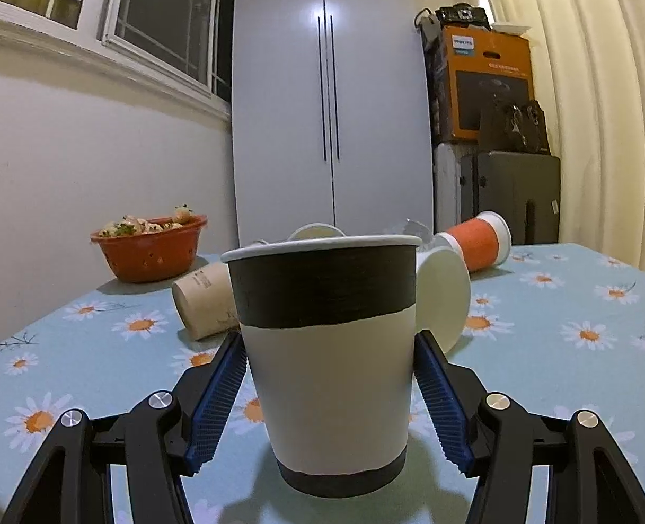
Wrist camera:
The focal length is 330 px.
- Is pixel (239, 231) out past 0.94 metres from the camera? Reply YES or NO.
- YES.
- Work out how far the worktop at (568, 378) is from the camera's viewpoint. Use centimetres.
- ~15.5 centimetres.
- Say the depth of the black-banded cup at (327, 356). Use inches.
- ~3.5 inches.
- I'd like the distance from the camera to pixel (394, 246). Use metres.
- ~0.094 metres.
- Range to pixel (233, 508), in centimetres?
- ~10.1 centimetres.
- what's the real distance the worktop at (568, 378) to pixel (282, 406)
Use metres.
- ~0.181 metres.
